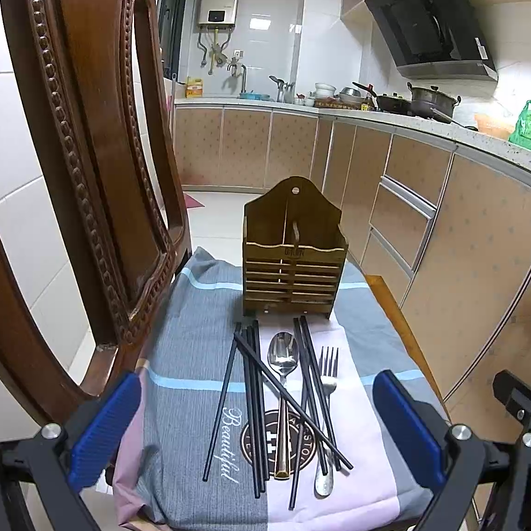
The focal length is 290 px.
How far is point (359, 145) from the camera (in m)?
1.271
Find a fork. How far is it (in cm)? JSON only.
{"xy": [329, 357], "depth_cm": 37.3}
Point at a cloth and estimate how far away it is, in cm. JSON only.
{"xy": [163, 447], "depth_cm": 25.7}
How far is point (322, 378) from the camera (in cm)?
34.3
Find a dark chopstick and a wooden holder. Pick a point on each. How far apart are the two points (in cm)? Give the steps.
Dark chopstick: pixel (231, 359), depth ≈ 36.5 cm
Wooden holder: pixel (295, 248), depth ≈ 36.4 cm
Gap in the image plane ≈ 16.7 cm
Depth gap = 36.5 - 36.4 = 0.1 cm
Distance = √(gap in the image plane² + depth gap²) = √(16.7² + 0.1²) = 16.7 cm
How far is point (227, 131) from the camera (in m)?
1.963
